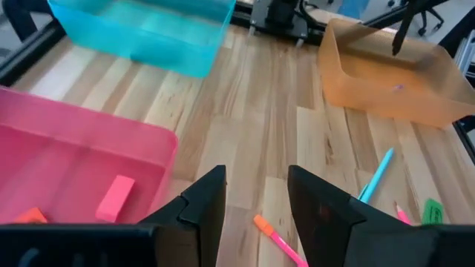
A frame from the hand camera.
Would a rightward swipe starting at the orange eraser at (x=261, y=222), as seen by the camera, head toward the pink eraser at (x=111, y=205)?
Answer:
No.
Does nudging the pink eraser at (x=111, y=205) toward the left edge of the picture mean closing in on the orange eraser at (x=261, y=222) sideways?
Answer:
No.
